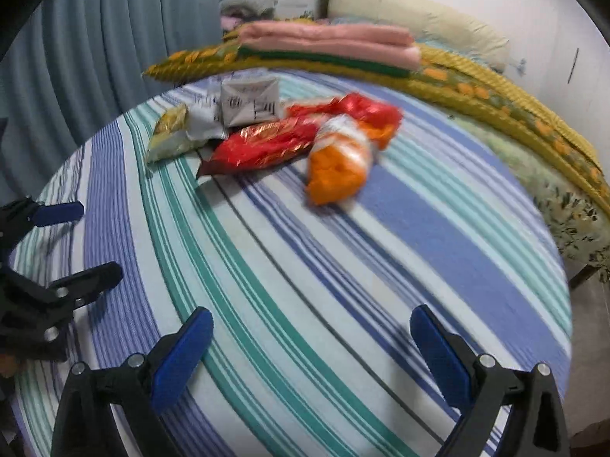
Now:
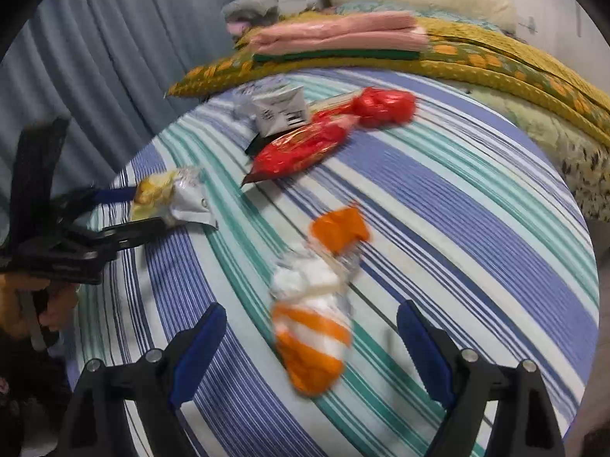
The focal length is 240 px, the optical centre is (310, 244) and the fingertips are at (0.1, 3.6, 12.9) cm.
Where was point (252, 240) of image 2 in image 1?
[199, 240]
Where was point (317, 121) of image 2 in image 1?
[291, 117]
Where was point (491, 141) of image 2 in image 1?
[473, 169]
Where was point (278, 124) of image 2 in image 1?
[244, 113]
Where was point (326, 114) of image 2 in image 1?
[302, 111]
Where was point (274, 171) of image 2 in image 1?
[236, 164]
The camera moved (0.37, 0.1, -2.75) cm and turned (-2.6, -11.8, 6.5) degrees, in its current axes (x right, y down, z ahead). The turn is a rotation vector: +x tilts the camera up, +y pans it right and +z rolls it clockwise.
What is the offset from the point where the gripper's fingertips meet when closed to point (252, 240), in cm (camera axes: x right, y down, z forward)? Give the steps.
In image 1: (199, 240)
Lens distortion: small
Corrected for the turn = (199, 240) rotated by (2.6, 11.8, -6.5) degrees = (254, 239)
Parallax in x = 254 - 252 = 2 px, too small to triangulate
Estimated depth: about 18.0 cm
Right of the camera = (x - centre x) * depth / focal length = (252 - 310) * 18.0 / 240 = -4.3 cm
Down from the camera = (y - centre y) * depth / focal length = (240 - 244) * 18.0 / 240 = -0.3 cm
Offset = (right, down, depth) - fingertips = (-4.3, -0.3, 18.0) - (0.1, 3.6, 12.9) = (-4.4, -3.9, 5.1) cm
If I closed now, would that point be between the fingertips? no
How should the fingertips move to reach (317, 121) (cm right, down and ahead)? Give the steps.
In image 1: (291, 117)
Lens distortion: large, but it has little effect on this depth
Corrected for the turn = (291, 117) rotated by (2.6, 11.8, -6.5) degrees = (325, 103)
Parallax in y = 103 - 121 = -18 px
Pixels from centre = 103 - 244 = -141 px
Depth = (focal length * move down - pixels from centre * move ahead) / parallax = (240 * 0.1 - (-141) * (-2.75)) / (-18) = (24 - 387.75) / (-18) = -363.75 / (-18) = 20.2 cm
Right of the camera: about 0.7 cm
Down from the camera: about -11.5 cm
Offset = (right, down, depth) - fingertips = (0.7, -11.5, 20.2) - (0.1, 3.6, 12.9) = (0.6, -15.1, 7.3) cm
If I closed now, would that point be between the fingertips? no
